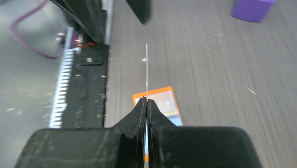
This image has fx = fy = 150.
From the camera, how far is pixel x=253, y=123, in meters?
Maybe 0.358 meters.
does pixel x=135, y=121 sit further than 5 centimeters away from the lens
yes
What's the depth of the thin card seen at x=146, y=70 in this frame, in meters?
Around 0.414 meters.
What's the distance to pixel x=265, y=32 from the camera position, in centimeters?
45.3 centimeters, roughly.
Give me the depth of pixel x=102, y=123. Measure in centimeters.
36.6 centimeters.
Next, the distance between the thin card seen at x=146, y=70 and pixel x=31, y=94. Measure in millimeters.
Around 311 millimeters, point to point.
